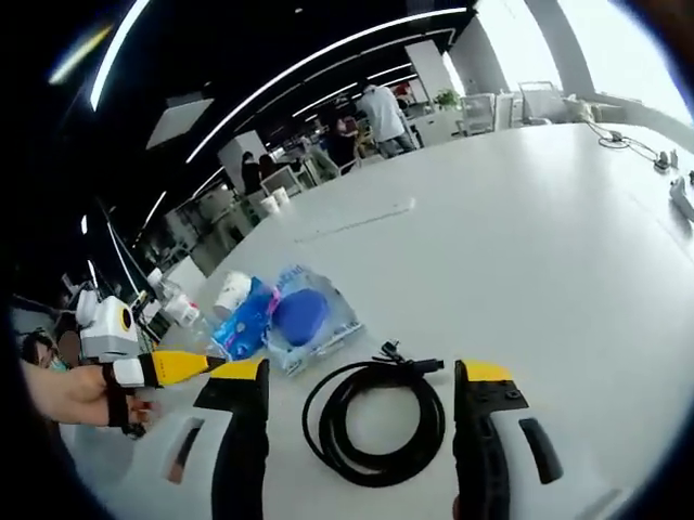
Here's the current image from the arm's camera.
camera-to-point at (485, 283) distance:
0.221 m
camera-to-point at (283, 103) distance:
4.264 m
camera-to-point at (419, 132) distance:
2.518 m
camera-to-point at (392, 156) distance:
2.383 m
camera-to-point at (376, 346) distance:
0.222 m
camera-to-point at (254, 233) distance:
0.901 m
point-to-point distance the point at (419, 132)–the point at (485, 283):
2.921 m
